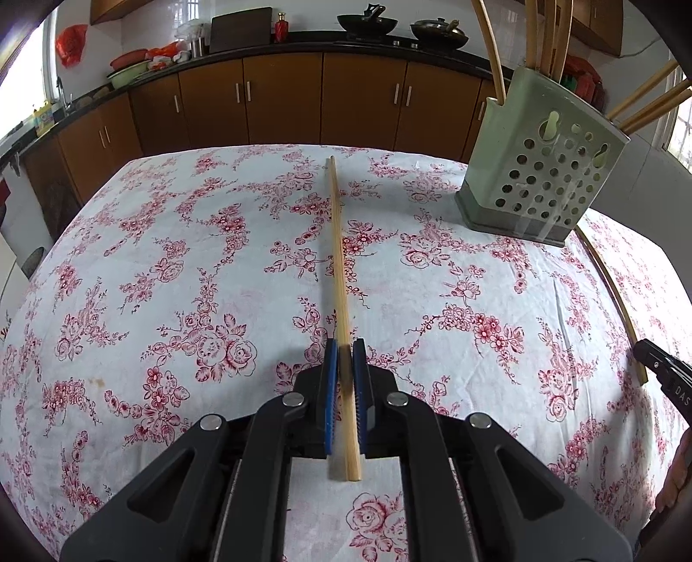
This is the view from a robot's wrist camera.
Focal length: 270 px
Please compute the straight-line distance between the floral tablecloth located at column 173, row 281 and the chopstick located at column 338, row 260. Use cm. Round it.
Looks like 11 cm.
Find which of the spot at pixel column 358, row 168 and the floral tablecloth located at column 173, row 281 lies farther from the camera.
The more distant is the spot at pixel column 358, row 168.
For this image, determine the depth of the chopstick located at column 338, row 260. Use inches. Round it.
Around 6 in.
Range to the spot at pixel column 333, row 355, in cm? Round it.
Roughly 11 cm from the viewpoint.
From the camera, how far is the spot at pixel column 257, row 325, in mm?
Depth: 134 mm.
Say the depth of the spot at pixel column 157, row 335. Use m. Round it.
That's 0.12 m.
